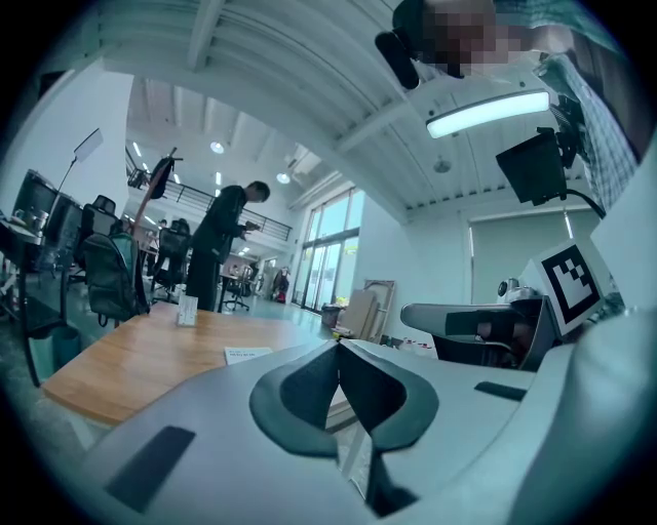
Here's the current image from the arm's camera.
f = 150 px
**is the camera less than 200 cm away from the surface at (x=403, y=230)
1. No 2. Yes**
1. No

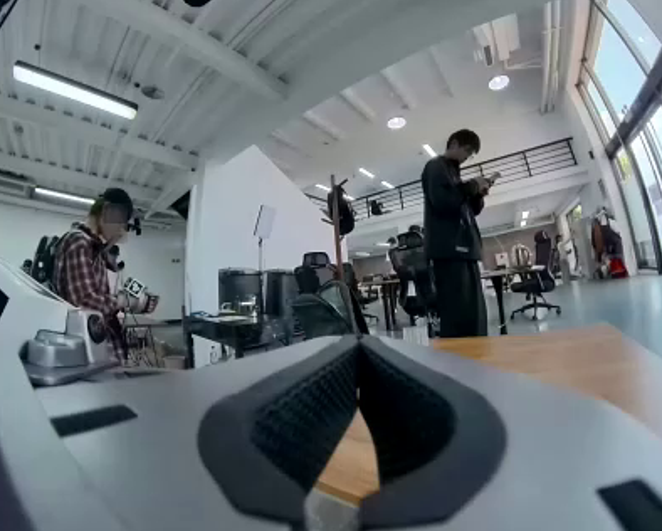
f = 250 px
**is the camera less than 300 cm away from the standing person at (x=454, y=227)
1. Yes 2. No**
1. Yes

